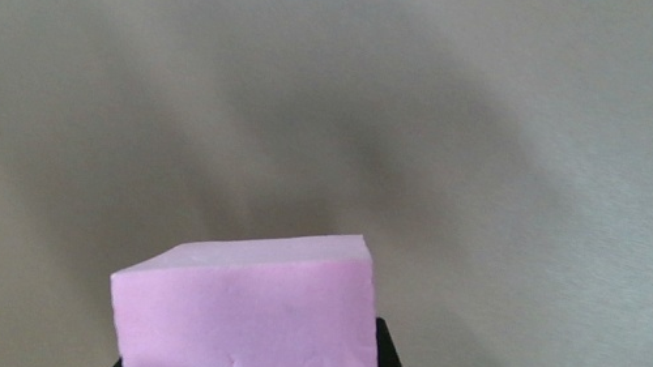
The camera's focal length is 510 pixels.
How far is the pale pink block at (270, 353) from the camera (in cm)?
11.7
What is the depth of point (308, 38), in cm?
26.6
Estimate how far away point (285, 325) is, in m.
0.109
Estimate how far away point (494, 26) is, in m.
0.236
